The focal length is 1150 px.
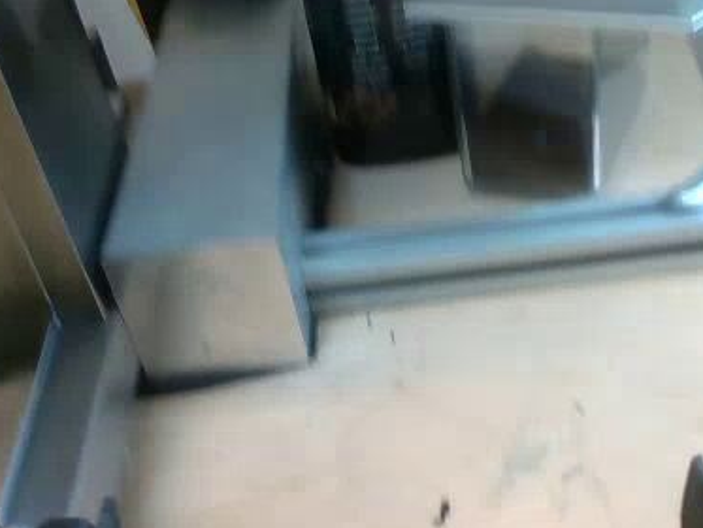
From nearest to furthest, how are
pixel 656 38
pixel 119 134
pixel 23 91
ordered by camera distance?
pixel 23 91 → pixel 119 134 → pixel 656 38

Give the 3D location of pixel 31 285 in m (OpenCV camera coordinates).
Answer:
(-0.139, 0.010, 0.507)

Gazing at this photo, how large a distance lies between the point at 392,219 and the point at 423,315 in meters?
0.085

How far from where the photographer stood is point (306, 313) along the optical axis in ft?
1.819

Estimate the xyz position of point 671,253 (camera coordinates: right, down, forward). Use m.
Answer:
(0.153, -0.005, 0.550)

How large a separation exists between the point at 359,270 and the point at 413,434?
0.311 ft

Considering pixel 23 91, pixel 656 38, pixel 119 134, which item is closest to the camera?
pixel 23 91

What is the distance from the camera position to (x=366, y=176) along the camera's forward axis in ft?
2.186

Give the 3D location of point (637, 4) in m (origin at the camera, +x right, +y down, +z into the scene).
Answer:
(0.122, -0.110, 0.498)

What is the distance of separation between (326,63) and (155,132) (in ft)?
0.364

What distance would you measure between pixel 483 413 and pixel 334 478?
7.2 cm

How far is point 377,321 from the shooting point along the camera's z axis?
0.563 m

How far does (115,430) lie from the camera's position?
0.491 meters

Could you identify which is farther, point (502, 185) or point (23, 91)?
point (502, 185)

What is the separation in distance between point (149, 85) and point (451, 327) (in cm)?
21.2

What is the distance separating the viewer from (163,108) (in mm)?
603

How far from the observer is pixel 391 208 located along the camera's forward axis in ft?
2.091

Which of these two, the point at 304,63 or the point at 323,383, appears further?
the point at 304,63

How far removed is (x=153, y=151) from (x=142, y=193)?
0.036 meters

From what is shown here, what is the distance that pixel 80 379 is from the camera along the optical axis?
1.588 feet

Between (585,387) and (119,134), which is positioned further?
(119,134)

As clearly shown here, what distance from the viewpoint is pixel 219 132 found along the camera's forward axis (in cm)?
57.3

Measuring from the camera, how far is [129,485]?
50.3 centimetres
